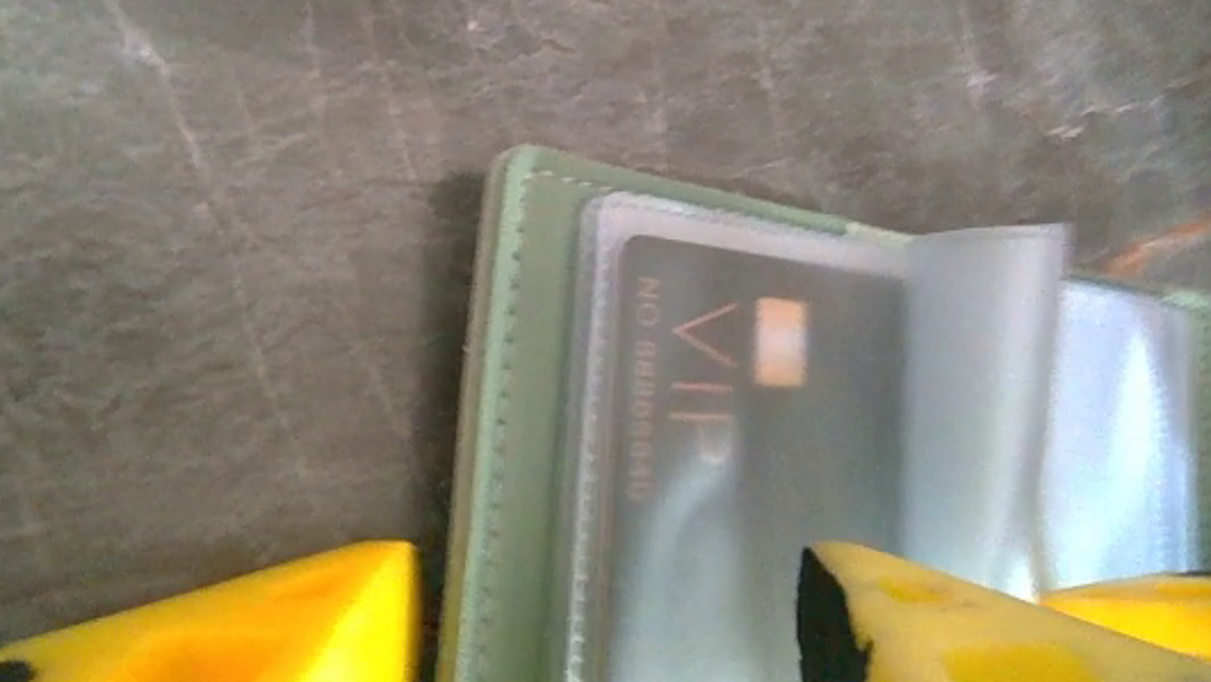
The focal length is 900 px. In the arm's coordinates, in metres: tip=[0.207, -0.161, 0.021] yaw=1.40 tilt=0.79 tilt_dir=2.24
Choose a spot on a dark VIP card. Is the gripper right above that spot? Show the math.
Dark VIP card: at (742, 400)
Spot straight below the gripper: (570, 585)
Error right in the image ≈ 0.024 m
Error up in the image ≈ 0.019 m
Image right, in the arm's axes = (cos(yaw), sin(yaw)) = (cos(1.40), sin(1.40)) = (0.170, 0.985)
Image up, in the arm's axes = (-sin(yaw), cos(yaw)) = (-0.985, 0.170)
Move = error right × image right + error up × image up = 0.024 × (0.170, 0.985) + 0.019 × (-0.985, 0.170) = (-0.015, 0.027) m
New position = tip + move = (0.207, -0.161) + (-0.015, 0.027) = (0.192, -0.134) m
Distance to move = √((-0.015)² + 0.027²) = 0.031 m
Lined up (within 0.02 m)? 0.031 ≥ 0.02, so no
